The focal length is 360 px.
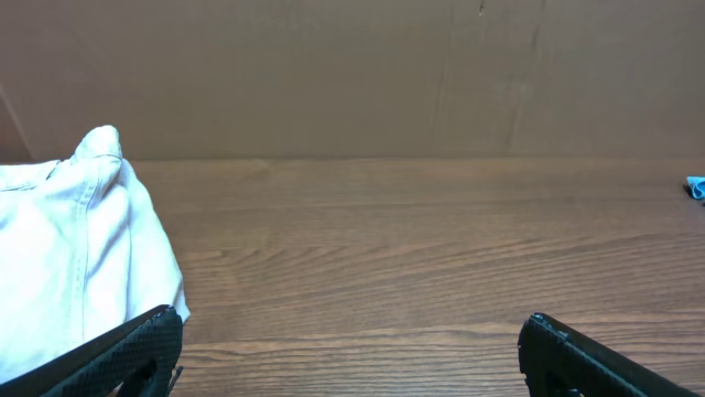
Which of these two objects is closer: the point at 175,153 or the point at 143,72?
the point at 143,72

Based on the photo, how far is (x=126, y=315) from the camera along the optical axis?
25.2cm

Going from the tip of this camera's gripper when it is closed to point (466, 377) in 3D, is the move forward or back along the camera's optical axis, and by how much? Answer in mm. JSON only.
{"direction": "forward", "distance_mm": 175}

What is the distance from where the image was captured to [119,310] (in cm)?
24.9

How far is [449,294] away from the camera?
347 millimetres

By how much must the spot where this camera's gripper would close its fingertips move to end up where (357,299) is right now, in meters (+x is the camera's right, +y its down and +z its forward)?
(0.005, 0.060, 0.242)

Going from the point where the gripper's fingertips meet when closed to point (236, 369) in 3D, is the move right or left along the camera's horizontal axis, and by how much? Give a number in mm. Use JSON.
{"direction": "left", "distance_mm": 88}

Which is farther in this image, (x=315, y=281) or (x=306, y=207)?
(x=306, y=207)

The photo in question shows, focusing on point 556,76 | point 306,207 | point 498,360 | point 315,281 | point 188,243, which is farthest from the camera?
point 556,76

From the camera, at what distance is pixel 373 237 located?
0.426 meters

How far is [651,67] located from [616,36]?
0.097 metres

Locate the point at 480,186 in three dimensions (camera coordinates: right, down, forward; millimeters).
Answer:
(195, -19, 549)

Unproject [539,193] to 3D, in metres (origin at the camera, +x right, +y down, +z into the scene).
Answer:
(0.280, -0.009, 0.537)

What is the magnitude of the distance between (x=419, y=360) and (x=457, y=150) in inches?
17.51

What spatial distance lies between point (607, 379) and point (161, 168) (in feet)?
2.040

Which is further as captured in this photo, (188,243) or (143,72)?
(143,72)

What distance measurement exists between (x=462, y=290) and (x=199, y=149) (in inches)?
18.65

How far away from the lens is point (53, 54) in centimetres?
50.7

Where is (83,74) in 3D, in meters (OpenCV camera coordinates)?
(-0.400, -0.185, 0.524)

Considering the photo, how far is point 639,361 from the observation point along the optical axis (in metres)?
0.289

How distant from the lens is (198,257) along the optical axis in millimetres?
382

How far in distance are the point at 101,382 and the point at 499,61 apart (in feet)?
2.082

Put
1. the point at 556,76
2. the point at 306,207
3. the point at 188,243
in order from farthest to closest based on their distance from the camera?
the point at 556,76, the point at 306,207, the point at 188,243

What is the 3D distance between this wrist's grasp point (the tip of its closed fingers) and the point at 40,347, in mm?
224

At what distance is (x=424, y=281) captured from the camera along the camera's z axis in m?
0.362

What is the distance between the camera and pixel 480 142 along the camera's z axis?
64.4 cm

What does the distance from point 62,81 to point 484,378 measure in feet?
2.194
